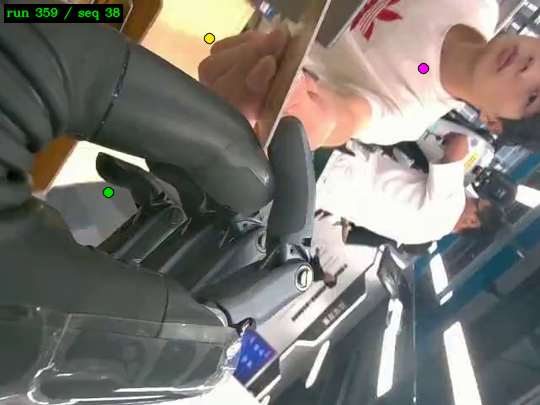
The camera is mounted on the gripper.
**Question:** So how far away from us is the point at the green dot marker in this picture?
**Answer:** Roughly 1.52 metres

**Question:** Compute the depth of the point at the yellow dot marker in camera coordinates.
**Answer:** Roughly 0.59 metres

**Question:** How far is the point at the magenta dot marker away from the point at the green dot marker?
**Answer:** Roughly 1.27 metres

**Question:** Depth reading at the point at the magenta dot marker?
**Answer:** Roughly 0.74 metres

